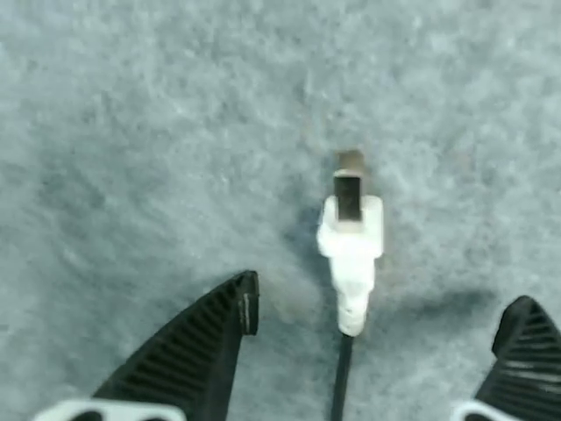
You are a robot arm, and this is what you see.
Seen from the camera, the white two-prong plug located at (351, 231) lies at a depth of 9 cm.
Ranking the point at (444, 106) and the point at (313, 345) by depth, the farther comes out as the point at (313, 345).
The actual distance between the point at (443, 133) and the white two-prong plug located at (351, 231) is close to 3 cm.
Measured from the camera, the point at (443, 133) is 10 cm away.
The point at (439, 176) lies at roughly 10 cm from the camera.
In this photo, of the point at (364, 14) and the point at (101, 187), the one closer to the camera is the point at (364, 14).
